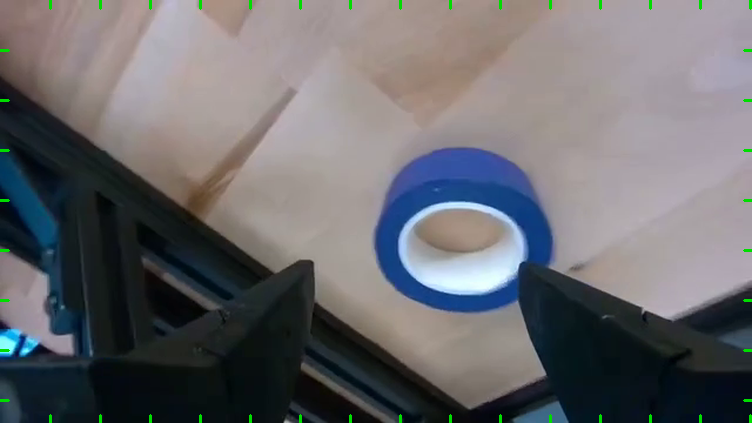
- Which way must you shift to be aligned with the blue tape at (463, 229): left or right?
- right
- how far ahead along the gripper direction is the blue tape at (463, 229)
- around 5.9 centimetres
